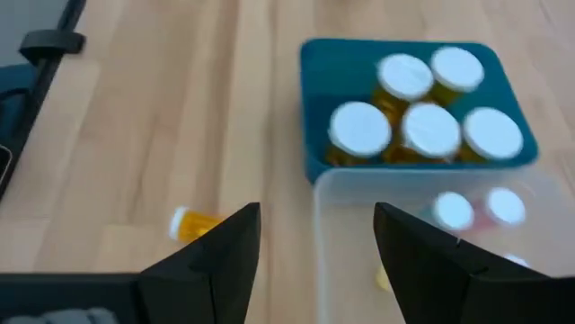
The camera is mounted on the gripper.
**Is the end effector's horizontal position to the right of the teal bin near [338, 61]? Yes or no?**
No.

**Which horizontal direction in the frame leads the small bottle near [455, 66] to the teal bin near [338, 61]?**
Left.

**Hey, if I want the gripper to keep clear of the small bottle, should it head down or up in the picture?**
Down.

